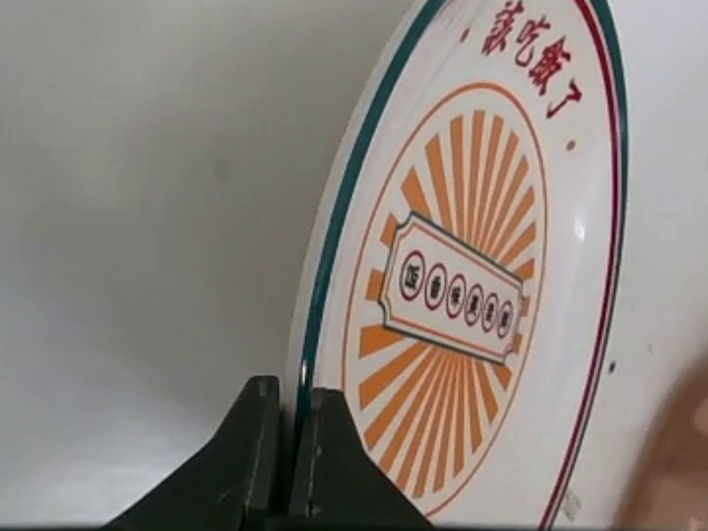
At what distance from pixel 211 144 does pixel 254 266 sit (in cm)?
3.7

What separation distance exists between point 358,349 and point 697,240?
0.772 feet

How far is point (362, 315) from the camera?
172mm

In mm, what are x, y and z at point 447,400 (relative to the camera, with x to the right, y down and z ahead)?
(26, 37, 212)

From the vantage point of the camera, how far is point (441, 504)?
0.703 ft

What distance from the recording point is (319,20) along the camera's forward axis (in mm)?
208

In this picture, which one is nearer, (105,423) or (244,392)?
(244,392)

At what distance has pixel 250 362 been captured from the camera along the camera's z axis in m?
0.224

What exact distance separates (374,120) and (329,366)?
51mm

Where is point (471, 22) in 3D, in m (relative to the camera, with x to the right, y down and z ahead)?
(0.026, -0.055, 0.179)

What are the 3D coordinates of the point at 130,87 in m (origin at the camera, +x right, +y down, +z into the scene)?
(-0.053, -0.042, 0.183)

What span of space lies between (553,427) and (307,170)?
12.6cm

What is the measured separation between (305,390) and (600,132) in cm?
15.3

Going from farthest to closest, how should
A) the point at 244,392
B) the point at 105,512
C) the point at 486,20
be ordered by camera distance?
the point at 105,512 > the point at 486,20 > the point at 244,392

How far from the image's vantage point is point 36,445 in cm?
19.1

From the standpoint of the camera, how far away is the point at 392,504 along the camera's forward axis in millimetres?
86

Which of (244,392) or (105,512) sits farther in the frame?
(105,512)

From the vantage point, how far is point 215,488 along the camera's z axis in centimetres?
8.9

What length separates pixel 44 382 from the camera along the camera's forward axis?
18.8cm

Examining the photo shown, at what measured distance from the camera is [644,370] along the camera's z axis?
0.353 m

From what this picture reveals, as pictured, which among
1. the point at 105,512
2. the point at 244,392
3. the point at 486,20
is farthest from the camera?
the point at 105,512

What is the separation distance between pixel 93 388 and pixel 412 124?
105 mm
